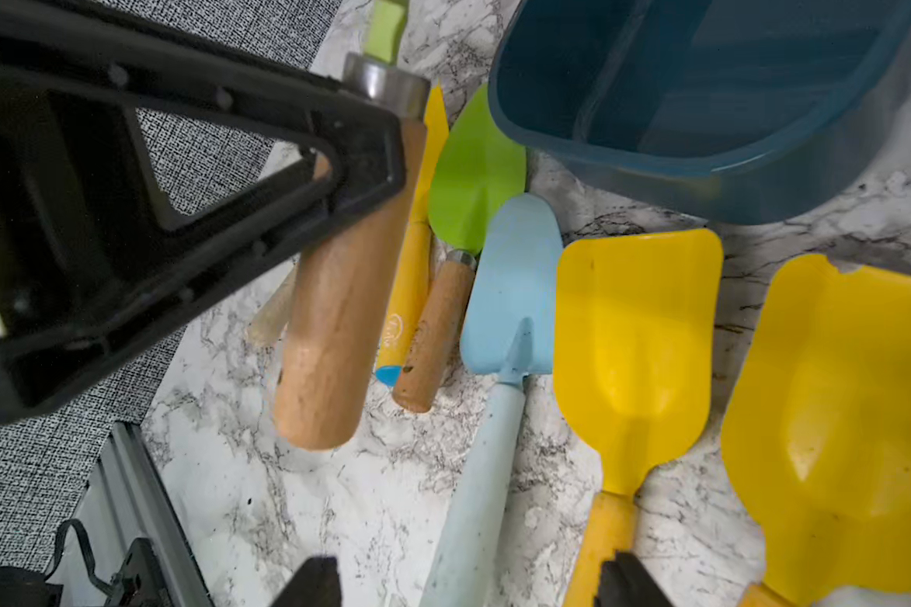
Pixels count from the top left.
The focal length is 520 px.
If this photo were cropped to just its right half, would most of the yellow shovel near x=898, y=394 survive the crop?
yes

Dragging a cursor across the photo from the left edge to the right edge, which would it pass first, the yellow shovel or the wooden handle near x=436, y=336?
the wooden handle

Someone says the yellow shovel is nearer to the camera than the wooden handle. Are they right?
yes

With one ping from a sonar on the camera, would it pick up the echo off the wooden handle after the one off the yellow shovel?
yes

